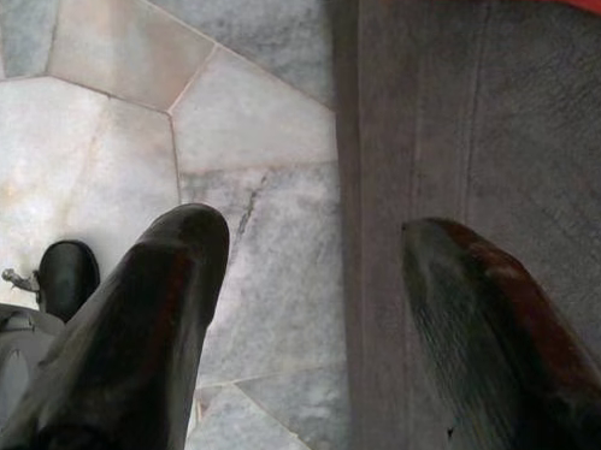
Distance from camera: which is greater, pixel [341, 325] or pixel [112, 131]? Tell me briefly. Pixel [341, 325], I'd say.
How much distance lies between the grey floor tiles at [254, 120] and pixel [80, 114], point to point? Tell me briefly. About 0.228 m, straight-line.
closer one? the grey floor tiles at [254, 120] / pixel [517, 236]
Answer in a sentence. That would be pixel [517, 236].
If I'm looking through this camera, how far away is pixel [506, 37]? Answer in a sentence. It's 0.270 m away.
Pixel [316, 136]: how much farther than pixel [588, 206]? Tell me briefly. About 0.424 m.
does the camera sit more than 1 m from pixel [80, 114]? No
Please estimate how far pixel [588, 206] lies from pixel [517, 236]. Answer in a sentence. It's about 0.039 m.
